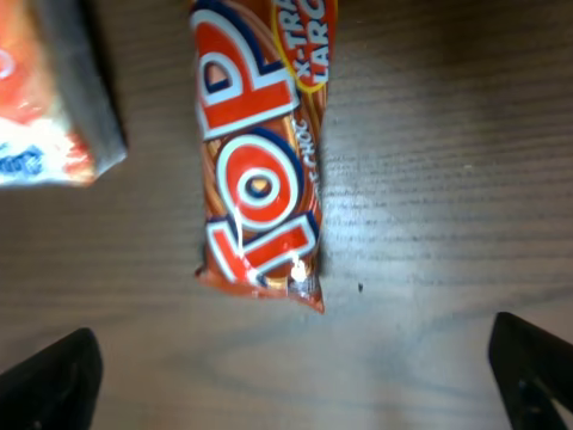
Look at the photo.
What left/right and up/down correction puts the candy bar at pixel (260,179) dead ahead of the jaws (cm)? Number only. Use signs: + is right and up. Answer: -0.8, 3.3
What's the approach distance from the fingertips to the candy bar at pixel (260,179) (cm)? Number only. Answer: 3.7
